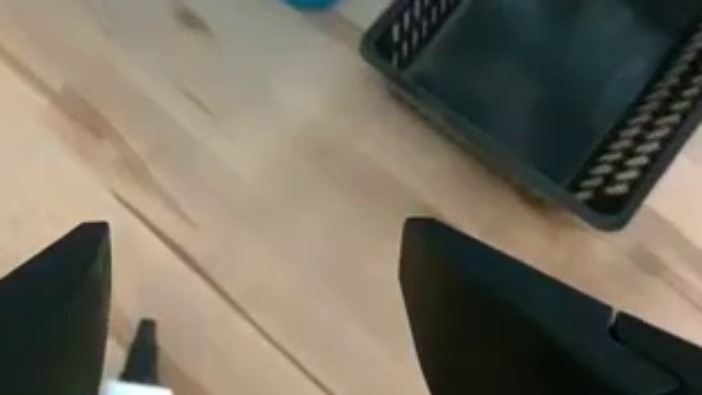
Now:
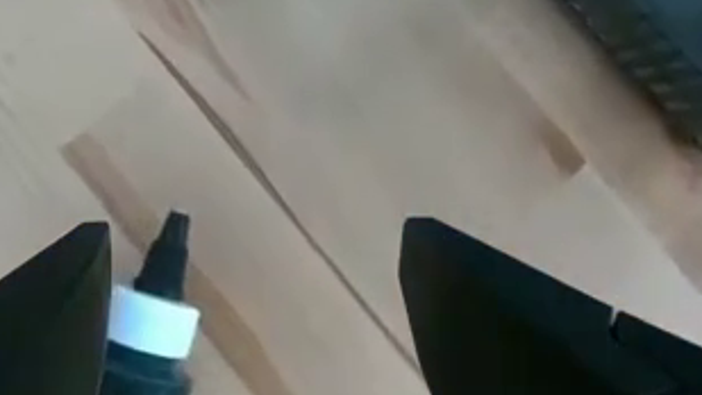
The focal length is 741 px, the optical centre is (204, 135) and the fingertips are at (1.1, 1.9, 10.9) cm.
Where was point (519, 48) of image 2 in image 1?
[395, 153]
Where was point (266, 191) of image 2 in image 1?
[219, 296]
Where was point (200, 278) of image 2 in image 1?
[172, 366]
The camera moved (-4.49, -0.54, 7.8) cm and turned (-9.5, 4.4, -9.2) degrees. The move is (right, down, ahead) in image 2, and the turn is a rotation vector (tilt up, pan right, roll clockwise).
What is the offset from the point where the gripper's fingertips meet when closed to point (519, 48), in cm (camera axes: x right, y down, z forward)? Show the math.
In image 1: (395, 153)
Lens distortion: small
Without the rotation = (395, 153) rotated by (9.5, -4.4, 9.2) degrees = (341, 56)
Shift in x = 341 - 519 = -178 px
Pixels from centre = 341 - 204 = 137 px
Depth = (focal length × move right - pixels from centre × move ahead) / shift = (741 × (-4.49) - 137 × 7.8) / (-178) = (-3327.09 - 1068.6) / (-178) = -4395.69 / (-178) = 24.7 cm
Right of the camera = (x - centre x) × depth / focal length = (519 - 204) × 24.7 / 741 = 10.5 cm
Down from the camera = (y - centre y) × depth / focal length = (48 - 135) × 24.7 / 741 = -2.9 cm
From the fingertips = (right, down, depth) - fingertips = (10.5, -2.9, 24.7) - (1.1, 1.9, 10.9) = (9.4, -4.8, 13.8) cm
Between the fingers? no
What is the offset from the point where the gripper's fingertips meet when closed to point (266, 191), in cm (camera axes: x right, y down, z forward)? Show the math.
In image 1: (219, 296)
Lens distortion: small
Without the rotation = (219, 296) rotated by (9.5, -4.4, 9.2) degrees = (147, 167)
Shift in x = 147 - 266 = -119 px
Pixels from centre = 147 - 204 = -57 px
Depth = (focal length × move right - pixels from centre × move ahead) / shift = (741 × (-4.49) - (-57) × 7.8) / (-119) = (-3327.09 - (-444.6)) / (-119) = -2882.49 / (-119) = 24.2 cm
Right of the camera = (x - centre x) × depth / focal length = (266 - 204) × 24.2 / 741 = 2.0 cm
Down from the camera = (y - centre y) × depth / focal length = (191 - 135) × 24.2 / 741 = 1.8 cm
From the fingertips = (right, down, depth) - fingertips = (2.0, 1.8, 24.2) - (1.1, 1.9, 10.9) = (0.9, -0.1, 13.3) cm
Between the fingers? no
